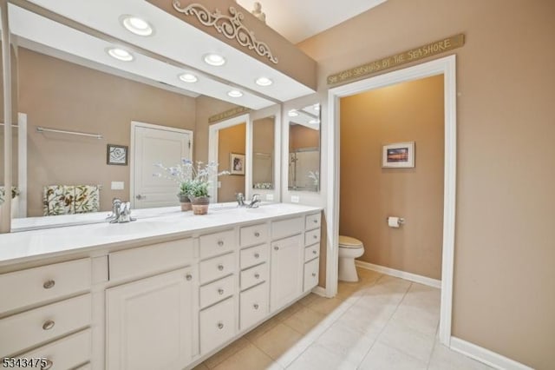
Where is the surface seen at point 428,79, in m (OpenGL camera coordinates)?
(1.72, 1.20, -2.50)

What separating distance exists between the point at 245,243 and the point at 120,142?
1072 mm

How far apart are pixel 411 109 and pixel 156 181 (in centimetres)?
282

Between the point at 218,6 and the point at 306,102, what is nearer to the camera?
the point at 218,6

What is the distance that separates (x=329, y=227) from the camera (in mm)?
2229

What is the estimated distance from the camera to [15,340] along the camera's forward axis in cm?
78

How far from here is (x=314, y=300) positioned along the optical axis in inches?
86.0

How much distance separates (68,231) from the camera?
1.16m

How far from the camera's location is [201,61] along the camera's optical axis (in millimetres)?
1688

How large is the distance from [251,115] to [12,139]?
175cm

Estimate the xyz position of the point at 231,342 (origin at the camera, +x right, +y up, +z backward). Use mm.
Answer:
(-330, -1120, -1568)

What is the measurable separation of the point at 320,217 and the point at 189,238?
1386mm

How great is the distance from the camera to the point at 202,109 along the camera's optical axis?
1.91 metres

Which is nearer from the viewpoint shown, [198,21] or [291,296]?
[198,21]

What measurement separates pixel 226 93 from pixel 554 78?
2235 millimetres

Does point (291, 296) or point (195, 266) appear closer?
point (195, 266)

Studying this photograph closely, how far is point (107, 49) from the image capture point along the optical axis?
140cm

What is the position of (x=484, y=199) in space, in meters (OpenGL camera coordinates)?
(1.38, -0.10, -1.47)

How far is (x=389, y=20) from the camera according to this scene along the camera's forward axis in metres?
1.89

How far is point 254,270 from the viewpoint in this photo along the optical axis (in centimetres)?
161

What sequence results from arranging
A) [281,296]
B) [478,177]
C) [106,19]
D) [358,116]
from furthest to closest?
1. [358,116]
2. [281,296]
3. [478,177]
4. [106,19]

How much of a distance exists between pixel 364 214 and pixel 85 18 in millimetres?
3172

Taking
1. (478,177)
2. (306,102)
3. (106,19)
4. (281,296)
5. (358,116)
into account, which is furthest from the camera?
(358,116)
